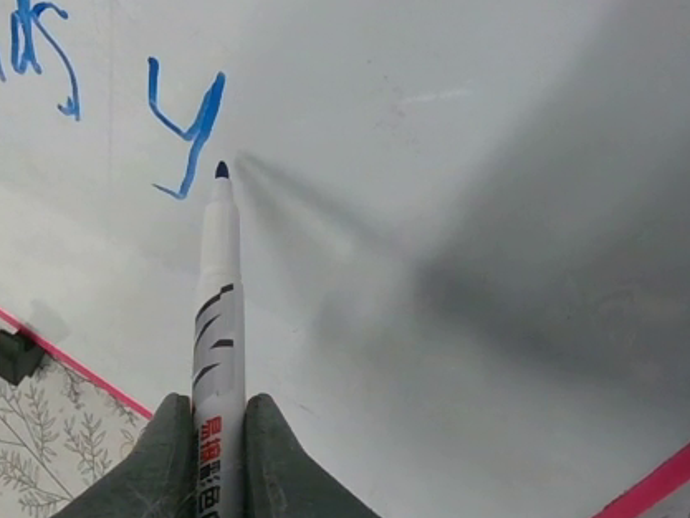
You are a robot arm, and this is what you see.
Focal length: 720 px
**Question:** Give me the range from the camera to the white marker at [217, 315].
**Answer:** 137 millimetres

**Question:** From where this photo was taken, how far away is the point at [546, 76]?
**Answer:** 129 millimetres

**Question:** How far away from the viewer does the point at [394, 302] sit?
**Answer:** 182 millimetres

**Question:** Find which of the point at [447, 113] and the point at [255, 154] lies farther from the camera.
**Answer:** the point at [255, 154]

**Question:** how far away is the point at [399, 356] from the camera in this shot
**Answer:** 195 millimetres

